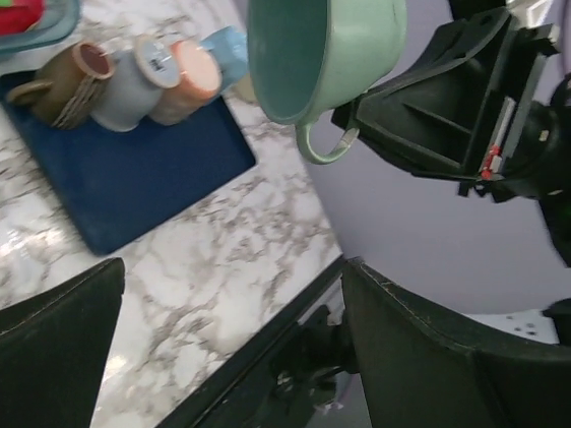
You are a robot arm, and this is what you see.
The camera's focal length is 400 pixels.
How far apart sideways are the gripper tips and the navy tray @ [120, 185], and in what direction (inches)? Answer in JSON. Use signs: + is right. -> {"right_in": -5.8}
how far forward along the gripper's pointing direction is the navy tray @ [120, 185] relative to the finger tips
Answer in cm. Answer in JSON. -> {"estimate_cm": 25.4}
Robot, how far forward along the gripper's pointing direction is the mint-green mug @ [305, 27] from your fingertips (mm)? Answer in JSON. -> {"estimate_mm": 145}
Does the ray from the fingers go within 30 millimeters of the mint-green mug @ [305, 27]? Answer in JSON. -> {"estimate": false}
